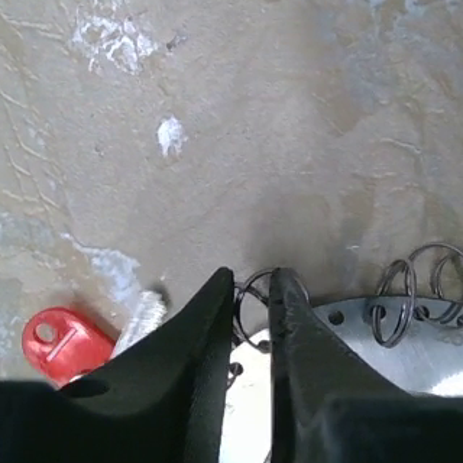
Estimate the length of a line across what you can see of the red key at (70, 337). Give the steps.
Real size ≈ 2.3 cm
Opposite edges: (40, 371), (87, 319)
Apparent size = √((87 - 40)² + (371 - 319)²) = 70 px
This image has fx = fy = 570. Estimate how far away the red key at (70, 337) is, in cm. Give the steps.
Depth = focal length · real size / apparent size = 570 · 2.3 / 70 = 18.7 cm
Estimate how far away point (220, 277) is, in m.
0.14
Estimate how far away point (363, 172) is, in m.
0.15
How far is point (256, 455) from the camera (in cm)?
16.8
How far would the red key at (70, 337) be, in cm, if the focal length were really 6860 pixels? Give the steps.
Depth = focal length · real size / apparent size = 6860 · 2.3 / 70 = 225.4 cm
